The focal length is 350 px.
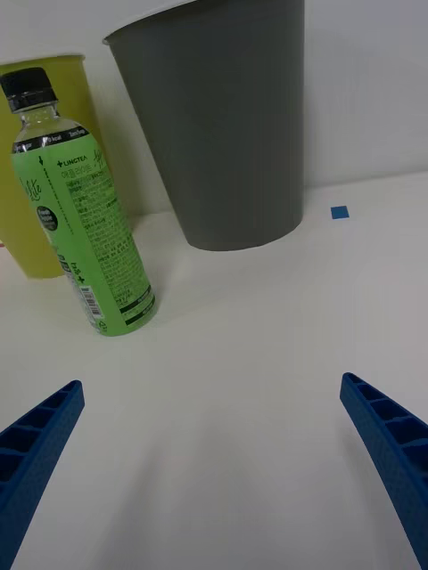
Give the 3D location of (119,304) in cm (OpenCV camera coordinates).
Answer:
(-7.8, 1.5, 29.3)

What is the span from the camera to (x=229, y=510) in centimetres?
16.9

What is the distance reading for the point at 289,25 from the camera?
0.994 ft

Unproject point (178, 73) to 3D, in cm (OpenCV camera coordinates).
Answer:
(-3.0, -18.5, 30.2)

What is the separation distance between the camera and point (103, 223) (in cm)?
26.4

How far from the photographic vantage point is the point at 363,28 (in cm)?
40.3

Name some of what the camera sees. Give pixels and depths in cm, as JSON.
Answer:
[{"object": "gray bin", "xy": [223, 116], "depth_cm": 32.1}, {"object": "light green bin", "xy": [20, 227], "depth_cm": 41.2}, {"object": "green-labelled plastic bottle", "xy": [82, 209], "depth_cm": 25.1}]

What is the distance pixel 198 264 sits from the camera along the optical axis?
1.303ft

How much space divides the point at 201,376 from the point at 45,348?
0.16 m

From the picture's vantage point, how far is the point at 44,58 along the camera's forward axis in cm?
34.5

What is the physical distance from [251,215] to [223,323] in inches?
5.57

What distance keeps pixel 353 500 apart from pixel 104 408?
16.4cm

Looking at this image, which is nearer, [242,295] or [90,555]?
[90,555]

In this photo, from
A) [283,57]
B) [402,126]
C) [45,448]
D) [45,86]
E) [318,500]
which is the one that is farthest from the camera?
[402,126]

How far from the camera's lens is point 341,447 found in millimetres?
183

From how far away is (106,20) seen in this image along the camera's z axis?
44.2 centimetres

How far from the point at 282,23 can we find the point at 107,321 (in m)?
0.29
